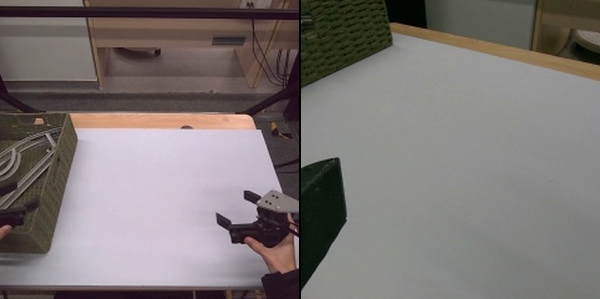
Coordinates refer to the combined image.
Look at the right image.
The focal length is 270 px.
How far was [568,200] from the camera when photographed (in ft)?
0.81

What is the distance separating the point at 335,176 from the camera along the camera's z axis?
87mm

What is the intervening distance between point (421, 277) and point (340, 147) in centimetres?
19.2

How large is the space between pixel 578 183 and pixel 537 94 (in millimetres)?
166

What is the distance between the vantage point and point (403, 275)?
207mm

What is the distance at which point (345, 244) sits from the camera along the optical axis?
230 mm

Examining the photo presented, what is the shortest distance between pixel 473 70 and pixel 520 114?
0.462ft

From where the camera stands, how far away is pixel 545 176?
27.0cm

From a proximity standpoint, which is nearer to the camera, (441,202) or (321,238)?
(321,238)

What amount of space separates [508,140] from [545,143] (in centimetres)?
4.2

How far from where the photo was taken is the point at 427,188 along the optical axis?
10.60 inches

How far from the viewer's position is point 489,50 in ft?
1.76

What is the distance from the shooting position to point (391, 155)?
309 mm

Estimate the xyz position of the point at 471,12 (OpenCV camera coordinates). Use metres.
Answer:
(0.118, -0.779, 1.538)

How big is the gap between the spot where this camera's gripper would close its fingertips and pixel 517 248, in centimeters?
13.4

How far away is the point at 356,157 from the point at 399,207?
0.10 m

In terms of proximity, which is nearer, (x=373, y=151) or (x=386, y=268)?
(x=386, y=268)

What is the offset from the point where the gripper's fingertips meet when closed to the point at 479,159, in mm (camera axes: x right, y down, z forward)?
(23, 5, 181)

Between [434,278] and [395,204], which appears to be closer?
[434,278]

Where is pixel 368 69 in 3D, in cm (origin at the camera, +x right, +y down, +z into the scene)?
(-14.5, -14.3, 48.0)

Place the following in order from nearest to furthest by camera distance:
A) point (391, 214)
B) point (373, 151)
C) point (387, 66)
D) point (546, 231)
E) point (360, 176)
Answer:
point (546, 231)
point (391, 214)
point (360, 176)
point (373, 151)
point (387, 66)

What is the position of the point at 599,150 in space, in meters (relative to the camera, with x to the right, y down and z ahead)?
(0.161, 0.001, 0.292)

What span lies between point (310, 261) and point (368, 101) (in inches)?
13.79

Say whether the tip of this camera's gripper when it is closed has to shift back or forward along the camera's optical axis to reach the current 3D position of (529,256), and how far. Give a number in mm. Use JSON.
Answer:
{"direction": "forward", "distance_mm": 98}

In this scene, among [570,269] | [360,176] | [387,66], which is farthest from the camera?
[387,66]

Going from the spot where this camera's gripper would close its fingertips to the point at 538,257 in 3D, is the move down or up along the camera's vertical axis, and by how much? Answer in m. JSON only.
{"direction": "down", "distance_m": 0.077}

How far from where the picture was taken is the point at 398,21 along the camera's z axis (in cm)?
149.5
